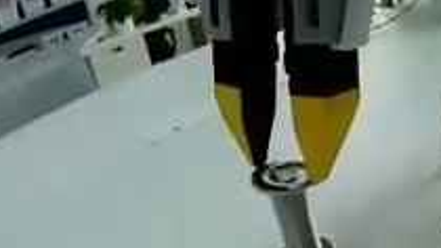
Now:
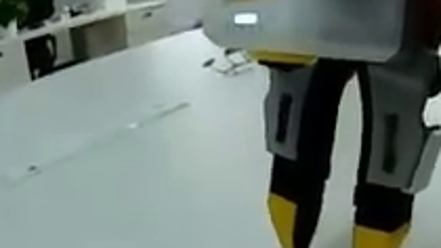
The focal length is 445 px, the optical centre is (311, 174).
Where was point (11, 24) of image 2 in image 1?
[127, 19]
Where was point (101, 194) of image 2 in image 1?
hidden
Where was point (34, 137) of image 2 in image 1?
[172, 106]
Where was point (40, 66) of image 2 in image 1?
[161, 55]
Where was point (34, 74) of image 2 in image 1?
[155, 61]
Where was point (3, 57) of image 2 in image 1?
[123, 51]
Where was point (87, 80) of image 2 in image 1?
hidden
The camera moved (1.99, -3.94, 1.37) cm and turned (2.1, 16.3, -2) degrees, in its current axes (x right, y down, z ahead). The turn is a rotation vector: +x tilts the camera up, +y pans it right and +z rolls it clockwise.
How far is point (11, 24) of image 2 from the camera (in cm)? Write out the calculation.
In image 1: (127, 19)
Lens distortion: too large to triangulate
Depth ~ 254.5 cm
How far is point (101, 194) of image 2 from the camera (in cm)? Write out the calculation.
In image 1: hidden, so can't triangulate
Depth ~ 40.4 cm
